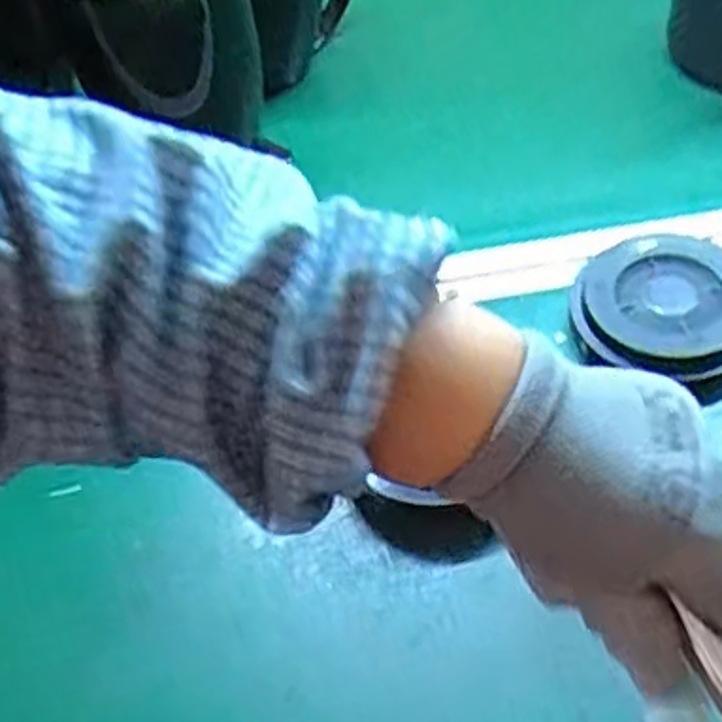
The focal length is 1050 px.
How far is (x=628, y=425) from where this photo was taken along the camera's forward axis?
1.104ft

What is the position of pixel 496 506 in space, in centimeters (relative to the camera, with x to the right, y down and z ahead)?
(4.3, 4.6, 32.7)

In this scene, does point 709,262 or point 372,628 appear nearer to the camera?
point 372,628

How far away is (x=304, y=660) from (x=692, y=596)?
274 millimetres

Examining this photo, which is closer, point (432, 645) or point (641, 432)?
point (641, 432)

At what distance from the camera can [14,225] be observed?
30.2 centimetres

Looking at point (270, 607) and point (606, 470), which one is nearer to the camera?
point (606, 470)

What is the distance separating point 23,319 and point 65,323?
0.040 feet

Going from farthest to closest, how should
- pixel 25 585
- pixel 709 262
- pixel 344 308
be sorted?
1. pixel 709 262
2. pixel 25 585
3. pixel 344 308

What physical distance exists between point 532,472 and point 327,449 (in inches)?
2.62

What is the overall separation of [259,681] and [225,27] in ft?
1.596

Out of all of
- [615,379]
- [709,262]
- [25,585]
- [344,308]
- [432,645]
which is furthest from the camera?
[709,262]

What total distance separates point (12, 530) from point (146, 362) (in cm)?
35.7

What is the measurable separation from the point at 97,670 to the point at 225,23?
1.559 feet

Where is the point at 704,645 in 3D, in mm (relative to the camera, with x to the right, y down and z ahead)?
(119, 99, 351)

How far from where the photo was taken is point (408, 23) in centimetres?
102.1

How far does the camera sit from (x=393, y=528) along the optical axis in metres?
0.583

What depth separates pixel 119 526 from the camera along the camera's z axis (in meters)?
0.616

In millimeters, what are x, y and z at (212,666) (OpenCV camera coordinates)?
(-80, 167, 571)

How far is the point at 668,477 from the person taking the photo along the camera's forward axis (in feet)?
1.074

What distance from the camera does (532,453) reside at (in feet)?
1.054

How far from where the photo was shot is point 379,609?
56.9cm

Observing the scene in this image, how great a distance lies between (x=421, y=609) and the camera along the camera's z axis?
56.4 centimetres
